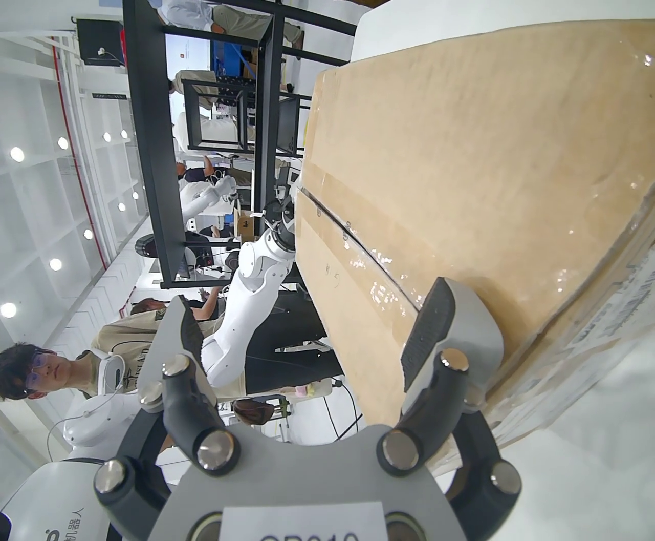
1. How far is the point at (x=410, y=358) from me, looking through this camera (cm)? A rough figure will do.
9 centimeters.
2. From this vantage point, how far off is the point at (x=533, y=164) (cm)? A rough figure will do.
7 centimeters.
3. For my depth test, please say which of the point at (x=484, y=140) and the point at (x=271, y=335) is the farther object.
The point at (x=271, y=335).
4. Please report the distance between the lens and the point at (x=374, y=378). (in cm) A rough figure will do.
18 centimeters.
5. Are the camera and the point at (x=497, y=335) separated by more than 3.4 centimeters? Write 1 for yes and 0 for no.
1
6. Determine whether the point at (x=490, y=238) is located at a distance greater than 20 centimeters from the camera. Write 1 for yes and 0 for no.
0
